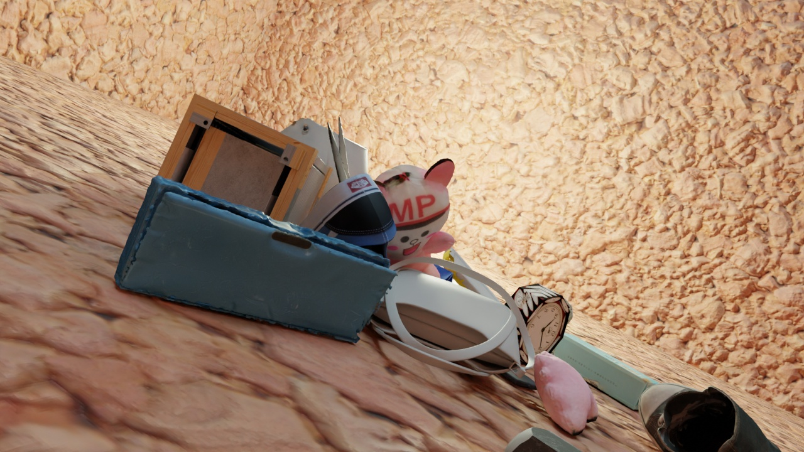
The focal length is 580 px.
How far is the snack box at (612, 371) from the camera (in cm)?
94.9
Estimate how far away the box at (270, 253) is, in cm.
49.4
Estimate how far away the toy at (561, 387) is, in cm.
63.5
